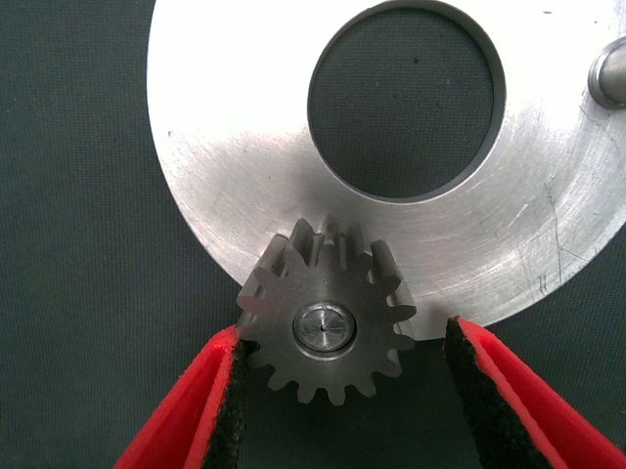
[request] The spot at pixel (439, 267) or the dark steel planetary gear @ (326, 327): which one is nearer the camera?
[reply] The dark steel planetary gear @ (326, 327), by the look of it.
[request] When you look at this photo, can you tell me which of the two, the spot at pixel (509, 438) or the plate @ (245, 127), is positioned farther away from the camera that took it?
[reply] The plate @ (245, 127) is the farther one.
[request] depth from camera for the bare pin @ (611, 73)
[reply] Estimated at 9.4 cm.
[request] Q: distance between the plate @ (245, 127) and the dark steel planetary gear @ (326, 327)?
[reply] About 5.8 cm.
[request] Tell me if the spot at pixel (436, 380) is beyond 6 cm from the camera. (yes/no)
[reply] Yes.
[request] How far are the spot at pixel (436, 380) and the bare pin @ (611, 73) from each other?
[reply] Approximately 10.1 cm.
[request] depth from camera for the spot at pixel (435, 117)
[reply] Roughly 10.5 cm.
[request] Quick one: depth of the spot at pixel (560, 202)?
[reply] The depth is 10.5 cm.
